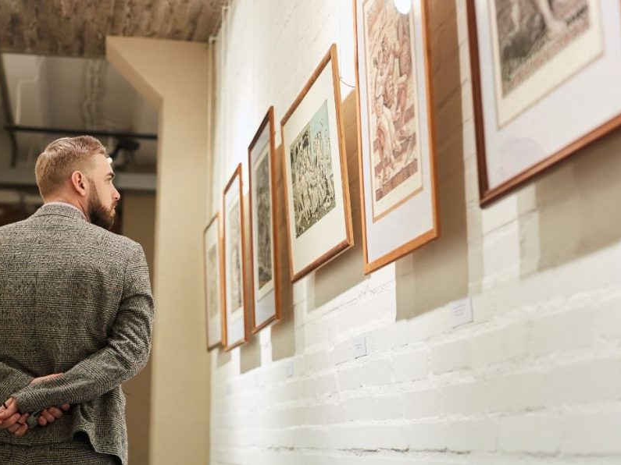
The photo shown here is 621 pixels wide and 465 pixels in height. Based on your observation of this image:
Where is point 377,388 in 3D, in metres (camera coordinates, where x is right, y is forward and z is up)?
(0.18, 2.45, -0.43)

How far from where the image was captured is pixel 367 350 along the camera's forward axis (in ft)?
8.38

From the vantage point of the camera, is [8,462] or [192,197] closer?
[8,462]

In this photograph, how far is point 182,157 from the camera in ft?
19.1

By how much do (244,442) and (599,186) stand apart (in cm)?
315

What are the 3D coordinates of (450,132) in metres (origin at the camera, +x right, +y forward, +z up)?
(0.32, 2.06, 0.23)

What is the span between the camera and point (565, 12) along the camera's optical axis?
4.92 feet

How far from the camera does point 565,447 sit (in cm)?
151

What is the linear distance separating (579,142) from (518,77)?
0.89 feet

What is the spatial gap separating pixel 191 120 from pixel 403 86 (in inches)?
153

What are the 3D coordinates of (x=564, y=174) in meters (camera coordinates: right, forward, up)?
(0.44, 1.56, 0.10)

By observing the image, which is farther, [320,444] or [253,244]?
[253,244]

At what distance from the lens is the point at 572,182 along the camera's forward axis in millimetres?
1533

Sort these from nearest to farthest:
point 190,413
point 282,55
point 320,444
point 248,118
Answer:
point 320,444, point 282,55, point 248,118, point 190,413

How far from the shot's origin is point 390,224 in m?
2.24

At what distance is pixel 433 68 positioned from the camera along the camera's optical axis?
2.19m

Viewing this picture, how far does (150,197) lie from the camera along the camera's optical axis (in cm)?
980

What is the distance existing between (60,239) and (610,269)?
4.63ft

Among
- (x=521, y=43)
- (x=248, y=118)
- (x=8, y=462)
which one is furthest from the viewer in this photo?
(x=248, y=118)

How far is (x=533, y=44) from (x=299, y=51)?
6.59 feet

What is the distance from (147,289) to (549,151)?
117cm

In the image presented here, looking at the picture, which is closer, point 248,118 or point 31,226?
point 31,226

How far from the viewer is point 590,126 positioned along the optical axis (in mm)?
1409
